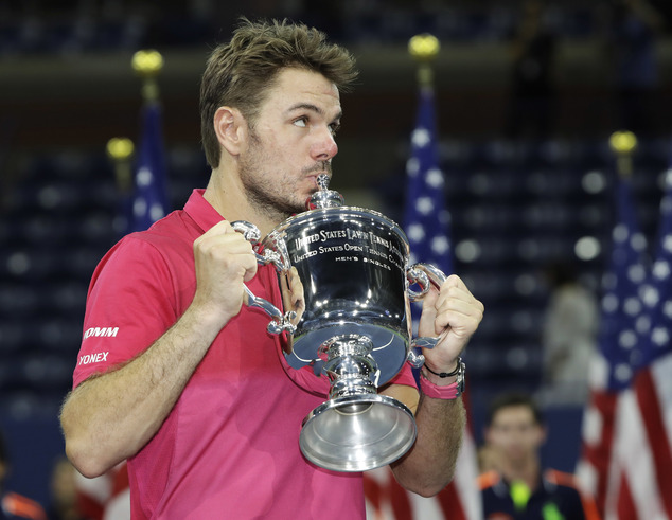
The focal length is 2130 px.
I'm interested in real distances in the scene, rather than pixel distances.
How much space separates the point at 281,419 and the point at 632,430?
6.60m

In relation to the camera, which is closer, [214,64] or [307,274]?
[307,274]

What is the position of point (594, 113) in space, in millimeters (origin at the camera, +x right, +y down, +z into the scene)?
(2603, -1475, 21469)

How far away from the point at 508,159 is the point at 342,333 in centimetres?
1688

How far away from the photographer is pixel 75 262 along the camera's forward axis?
1992 cm

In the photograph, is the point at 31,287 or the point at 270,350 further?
the point at 31,287

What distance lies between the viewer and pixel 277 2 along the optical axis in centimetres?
2542

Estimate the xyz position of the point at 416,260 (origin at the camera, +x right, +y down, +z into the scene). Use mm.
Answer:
(422, 0, 11219)

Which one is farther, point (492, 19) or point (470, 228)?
point (492, 19)

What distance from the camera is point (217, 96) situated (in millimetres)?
4832

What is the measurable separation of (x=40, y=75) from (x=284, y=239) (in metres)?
20.7

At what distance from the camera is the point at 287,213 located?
4.74 meters

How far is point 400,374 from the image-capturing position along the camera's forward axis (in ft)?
16.4

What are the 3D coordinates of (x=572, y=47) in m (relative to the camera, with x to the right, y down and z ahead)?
(2.70, -2.43, 24.25)

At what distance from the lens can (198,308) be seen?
4012 millimetres

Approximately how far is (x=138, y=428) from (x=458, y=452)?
110 centimetres

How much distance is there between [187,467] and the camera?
4.20 metres

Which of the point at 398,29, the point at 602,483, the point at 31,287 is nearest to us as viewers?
the point at 602,483

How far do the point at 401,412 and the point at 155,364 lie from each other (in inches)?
18.6

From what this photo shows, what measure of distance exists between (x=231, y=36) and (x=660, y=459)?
227 inches

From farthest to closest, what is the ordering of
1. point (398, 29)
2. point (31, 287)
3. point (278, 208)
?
point (398, 29)
point (31, 287)
point (278, 208)

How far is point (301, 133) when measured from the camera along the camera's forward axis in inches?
180

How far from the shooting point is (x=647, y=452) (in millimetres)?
10500
